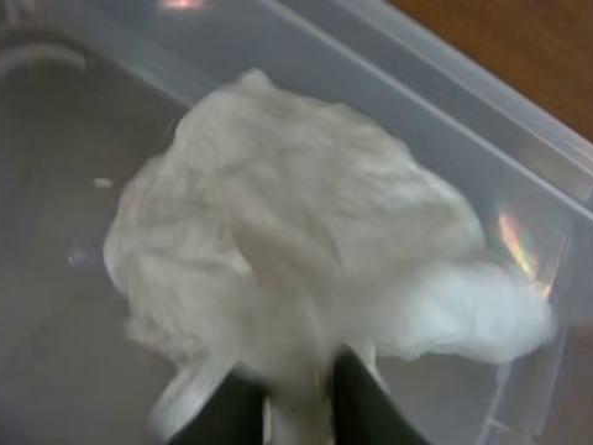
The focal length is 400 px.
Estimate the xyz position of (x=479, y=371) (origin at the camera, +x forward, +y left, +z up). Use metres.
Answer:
(0.195, -0.091, -0.074)

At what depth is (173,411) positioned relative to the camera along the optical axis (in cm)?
16.5

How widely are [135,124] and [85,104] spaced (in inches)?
0.93

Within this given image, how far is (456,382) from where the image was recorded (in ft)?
0.630

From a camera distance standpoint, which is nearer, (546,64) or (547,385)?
(547,385)

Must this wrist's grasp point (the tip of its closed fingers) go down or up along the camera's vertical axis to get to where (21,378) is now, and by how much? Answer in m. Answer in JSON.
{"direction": "down", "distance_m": 0.029}

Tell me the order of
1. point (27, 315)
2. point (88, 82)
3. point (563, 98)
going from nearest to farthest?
point (27, 315), point (88, 82), point (563, 98)

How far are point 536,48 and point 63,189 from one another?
0.275 metres

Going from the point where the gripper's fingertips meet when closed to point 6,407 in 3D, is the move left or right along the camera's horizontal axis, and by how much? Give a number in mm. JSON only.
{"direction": "left", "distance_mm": 115}

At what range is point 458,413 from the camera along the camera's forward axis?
0.622 ft

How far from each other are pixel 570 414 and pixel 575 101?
0.586ft

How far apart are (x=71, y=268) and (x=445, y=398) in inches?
7.08

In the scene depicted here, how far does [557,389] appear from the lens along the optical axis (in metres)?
0.186

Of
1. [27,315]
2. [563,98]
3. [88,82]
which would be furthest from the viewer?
[563,98]

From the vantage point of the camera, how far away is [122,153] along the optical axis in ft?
0.599

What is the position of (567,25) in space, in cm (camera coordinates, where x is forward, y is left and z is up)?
(25.1, -17.3, 12.6)

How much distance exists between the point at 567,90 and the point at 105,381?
29.5 cm

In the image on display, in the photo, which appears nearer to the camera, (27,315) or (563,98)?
(27,315)

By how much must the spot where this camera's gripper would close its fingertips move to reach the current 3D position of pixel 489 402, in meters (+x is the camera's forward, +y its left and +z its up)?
(0.098, -0.094, -0.054)

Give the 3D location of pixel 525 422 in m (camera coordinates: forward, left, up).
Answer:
(0.189, -0.110, -0.096)

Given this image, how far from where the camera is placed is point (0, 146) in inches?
6.87

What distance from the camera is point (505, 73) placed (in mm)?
235

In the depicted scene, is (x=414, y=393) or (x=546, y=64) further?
(x=546, y=64)

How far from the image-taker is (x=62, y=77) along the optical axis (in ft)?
0.606

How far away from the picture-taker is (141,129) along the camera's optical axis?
0.610 feet

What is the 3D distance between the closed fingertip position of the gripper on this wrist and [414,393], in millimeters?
118
